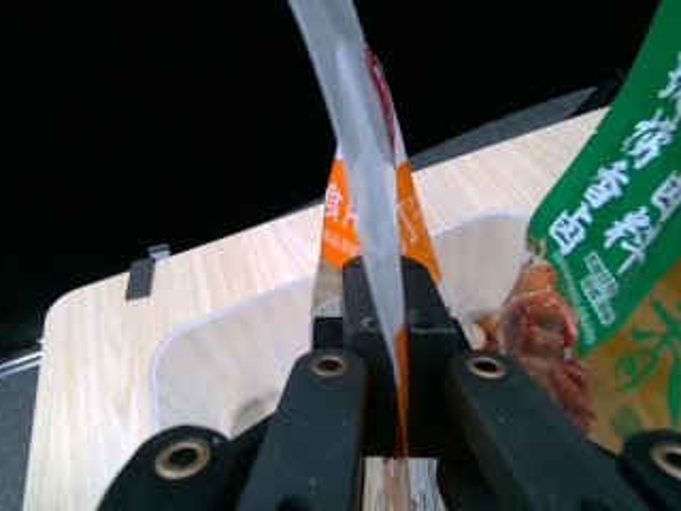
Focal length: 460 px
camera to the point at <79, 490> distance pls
11.7 inches
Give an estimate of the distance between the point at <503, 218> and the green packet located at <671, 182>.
4.1 inches
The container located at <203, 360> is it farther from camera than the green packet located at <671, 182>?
Yep
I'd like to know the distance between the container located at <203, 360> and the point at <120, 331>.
5.7 inches
